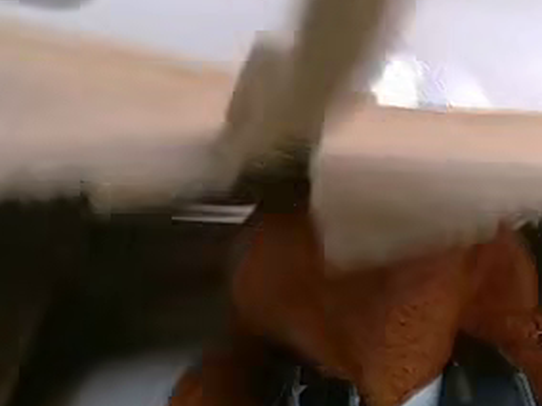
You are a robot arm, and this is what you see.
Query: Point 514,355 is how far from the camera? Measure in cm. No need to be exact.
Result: Point 514,355 appears at a camera distance of 8 cm.
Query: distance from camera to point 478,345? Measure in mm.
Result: From the lens, point 478,345 is about 79 mm away.
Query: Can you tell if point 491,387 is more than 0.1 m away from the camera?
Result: no
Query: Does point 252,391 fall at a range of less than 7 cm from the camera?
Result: no
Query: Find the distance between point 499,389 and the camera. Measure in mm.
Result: The camera is separated from point 499,389 by 72 mm.
